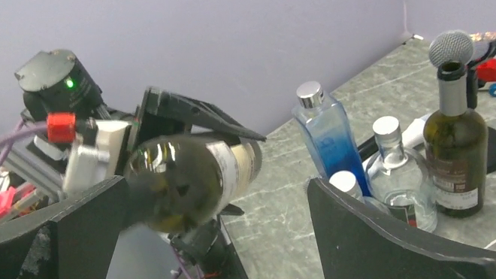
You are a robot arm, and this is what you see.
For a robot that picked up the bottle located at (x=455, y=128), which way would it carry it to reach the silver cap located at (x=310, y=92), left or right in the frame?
left
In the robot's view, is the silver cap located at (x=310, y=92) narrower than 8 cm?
yes
